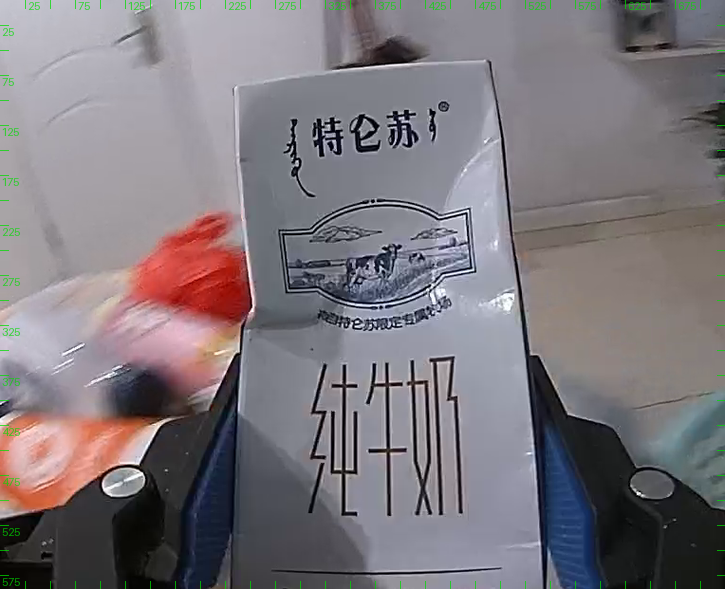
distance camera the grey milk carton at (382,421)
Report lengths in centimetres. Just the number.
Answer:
9
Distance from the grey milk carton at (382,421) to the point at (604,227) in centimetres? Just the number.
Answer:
195
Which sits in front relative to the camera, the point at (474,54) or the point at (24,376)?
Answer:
point at (24,376)
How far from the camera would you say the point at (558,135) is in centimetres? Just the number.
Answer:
177
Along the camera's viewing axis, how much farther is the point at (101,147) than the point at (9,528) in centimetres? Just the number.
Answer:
195
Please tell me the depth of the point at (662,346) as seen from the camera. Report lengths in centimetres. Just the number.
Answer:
132
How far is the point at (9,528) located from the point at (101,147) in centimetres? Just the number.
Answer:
225
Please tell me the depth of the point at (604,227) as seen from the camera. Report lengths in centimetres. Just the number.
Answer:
185
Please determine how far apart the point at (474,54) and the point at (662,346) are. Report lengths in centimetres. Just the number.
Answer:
103
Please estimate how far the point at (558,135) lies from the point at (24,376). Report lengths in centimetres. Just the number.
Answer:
175
